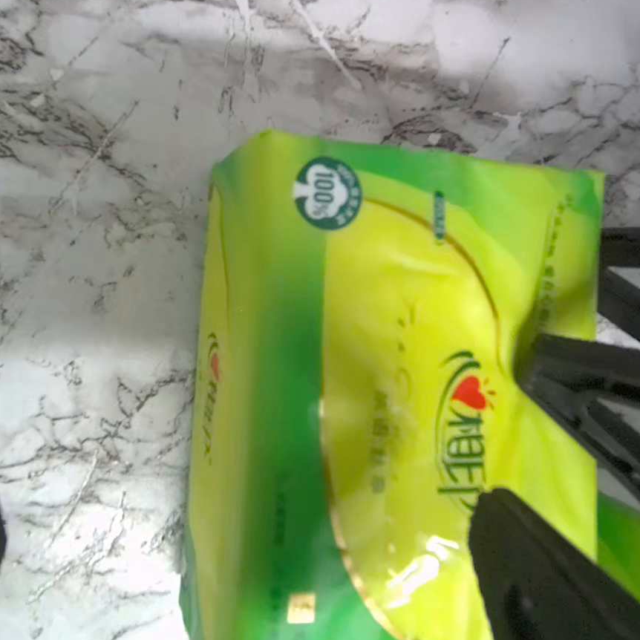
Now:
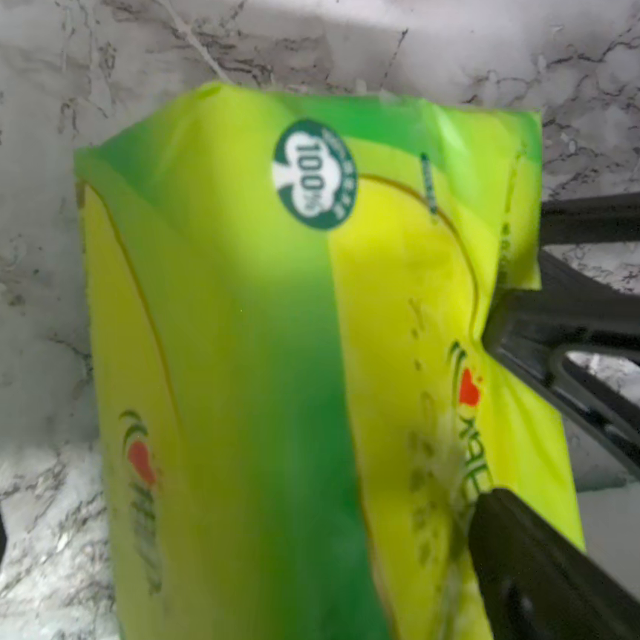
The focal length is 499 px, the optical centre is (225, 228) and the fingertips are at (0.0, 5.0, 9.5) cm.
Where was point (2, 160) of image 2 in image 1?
[178, 130]
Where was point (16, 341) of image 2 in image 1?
[179, 267]
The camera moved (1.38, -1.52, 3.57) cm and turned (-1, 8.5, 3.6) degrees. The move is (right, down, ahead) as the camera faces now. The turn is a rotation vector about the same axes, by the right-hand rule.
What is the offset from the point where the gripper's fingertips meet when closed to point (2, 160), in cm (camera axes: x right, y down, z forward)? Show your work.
Same point in image 1: (178, 130)
Lens distortion: small
Corrected for the turn = (178, 130) rotated by (1, -8.5, -3.6) degrees = (95, 124)
Disparity in x = 95 - 2 = 93 px
Pixels from centre = 95 - 225 = -130 px
Depth = (focal length * move right - pixels from centre * move ahead) / disparity = (499 * 1.38 - (-130) * 3.57) / 93 = (688.62 - (-464.1)) / 93 = 1152.72 / 93 = 12.4 cm
Right of the camera = (x - centre x) * depth / focal length = (2 - 225) * 12.4 / 499 = -5.5 cm
Down from the camera = (y - centre y) * depth / focal length = (160 - 228) * 12.4 / 499 = -1.7 cm
From the fingertips = (right, down, depth) - fingertips = (-5.5, -1.7, 12.4) - (0.0, 5.0, 9.5) = (-5.5, -6.7, 2.9) cm
Between the fingers? no
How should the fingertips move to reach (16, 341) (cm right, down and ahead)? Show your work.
Same point in image 1: (179, 267)
Lens distortion: small
Corrected for the turn = (179, 267) rotated by (1, -8.5, -3.6) degrees = (105, 264)
Disparity in x = 105 - 16 = 89 px
Pixels from centre = 105 - 225 = -120 px
Depth = (focal length * move right - pixels from centre * move ahead) / disparity = (499 * 1.38 - (-120) * 3.57) / 89 = (688.62 - (-428.4)) / 89 = 1117.02 / 89 = 12.6 cm
Right of the camera ≈ -5.3 cm
Down from the camera ≈ 2.7 cm
From the fingertips = (right, down, depth) - fingertips = (-5.3, 2.7, 12.6) - (0.0, 5.0, 9.5) = (-5.3, -2.3, 3.1) cm
Between the fingers? no
